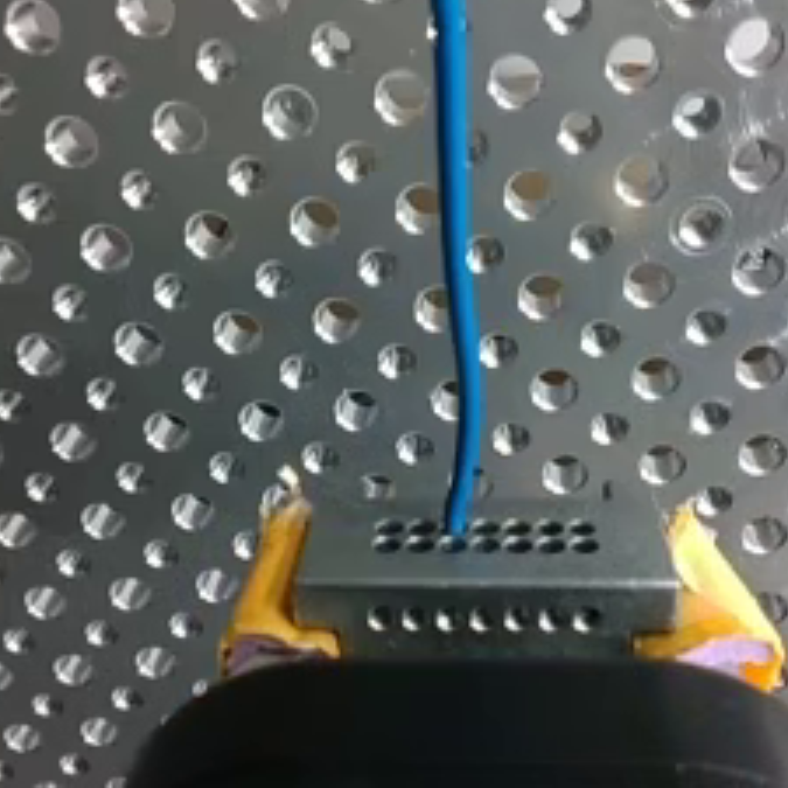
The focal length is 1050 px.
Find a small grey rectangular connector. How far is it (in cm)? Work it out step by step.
Pixel: (551, 586)
Edges: (295, 583), (673, 576)
Size in pixels = √((673 − 295)² + (583 − 576)²) = 378 px
True size ≈ 4.1 cm
Distance = focal length × true size / size in pixels = 1050 × 4.1 / 378 = 11.4 cm
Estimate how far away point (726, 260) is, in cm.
19.5
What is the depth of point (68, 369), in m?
0.211
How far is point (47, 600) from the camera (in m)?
0.243
